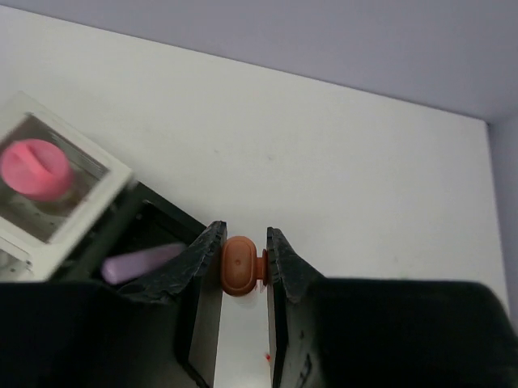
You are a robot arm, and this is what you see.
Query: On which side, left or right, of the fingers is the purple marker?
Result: Left
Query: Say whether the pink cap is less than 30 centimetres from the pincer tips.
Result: Yes
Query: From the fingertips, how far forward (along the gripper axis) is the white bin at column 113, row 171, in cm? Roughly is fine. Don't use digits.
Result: Ten centimetres
